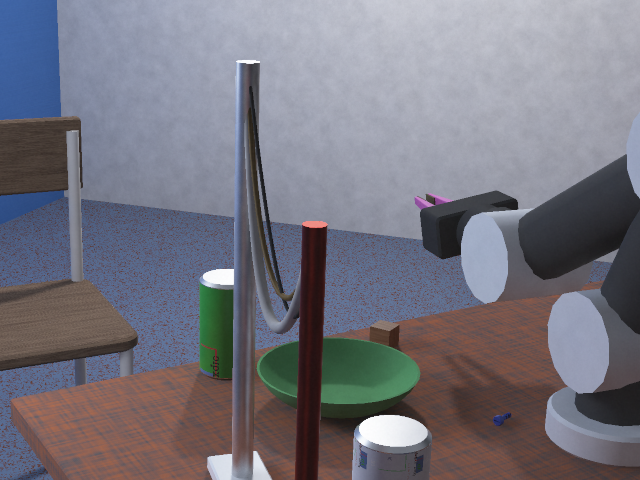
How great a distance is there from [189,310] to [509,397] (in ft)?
8.122

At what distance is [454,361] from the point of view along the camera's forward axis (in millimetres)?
1347

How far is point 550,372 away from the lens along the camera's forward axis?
1.324 meters

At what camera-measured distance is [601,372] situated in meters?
1.068

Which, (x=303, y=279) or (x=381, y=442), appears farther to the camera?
(x=381, y=442)

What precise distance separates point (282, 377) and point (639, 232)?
1.480 feet

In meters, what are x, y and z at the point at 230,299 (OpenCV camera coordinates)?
(-0.105, 0.070, 1.235)

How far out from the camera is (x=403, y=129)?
4.435 meters

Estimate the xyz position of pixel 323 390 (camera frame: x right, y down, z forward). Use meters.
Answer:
(0.004, 0.177, 1.241)

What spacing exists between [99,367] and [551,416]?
7.266 ft

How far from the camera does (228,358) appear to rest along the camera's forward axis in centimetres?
125.7

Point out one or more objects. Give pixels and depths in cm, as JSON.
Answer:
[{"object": "bowl", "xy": [344, 376], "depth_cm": 127.6}]

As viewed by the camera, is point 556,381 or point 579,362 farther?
point 556,381

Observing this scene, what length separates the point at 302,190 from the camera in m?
4.648

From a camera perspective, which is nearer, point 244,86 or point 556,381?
point 244,86

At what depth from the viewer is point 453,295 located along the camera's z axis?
12.695 feet

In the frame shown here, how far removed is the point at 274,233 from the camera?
179.45 inches

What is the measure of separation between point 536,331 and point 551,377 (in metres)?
0.155
